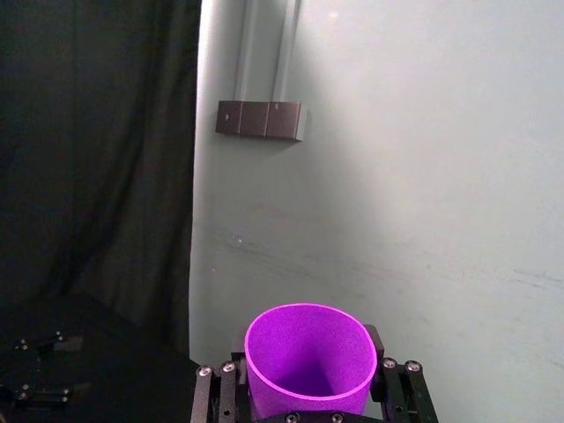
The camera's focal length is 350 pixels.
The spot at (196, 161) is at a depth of 104.8 centimetres.
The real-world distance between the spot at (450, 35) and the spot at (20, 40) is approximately 86.6 centimetres.
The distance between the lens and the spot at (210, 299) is 104.3 centimetres.
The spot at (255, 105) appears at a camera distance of 89.7 centimetres.
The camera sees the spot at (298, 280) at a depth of 87.6 centimetres.
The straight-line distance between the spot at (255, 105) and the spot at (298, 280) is 46.3 centimetres.
